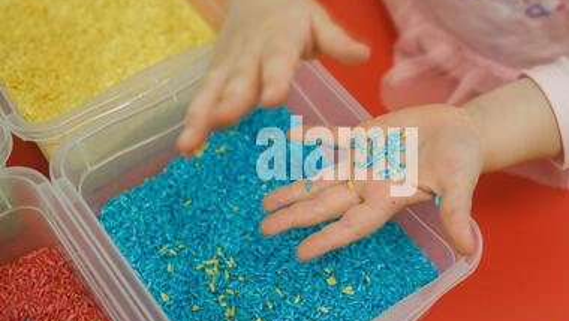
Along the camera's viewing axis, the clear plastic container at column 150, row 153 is 604 millimetres out.
